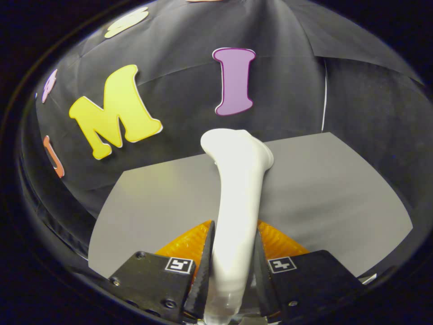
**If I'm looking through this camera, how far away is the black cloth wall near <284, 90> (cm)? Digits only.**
42.6

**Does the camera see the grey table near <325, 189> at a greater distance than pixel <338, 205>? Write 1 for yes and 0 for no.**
1

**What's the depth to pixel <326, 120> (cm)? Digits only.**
43.2

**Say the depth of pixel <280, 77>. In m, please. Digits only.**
0.393

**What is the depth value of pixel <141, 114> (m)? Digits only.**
0.425

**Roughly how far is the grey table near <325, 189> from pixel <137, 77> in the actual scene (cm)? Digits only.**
58.0

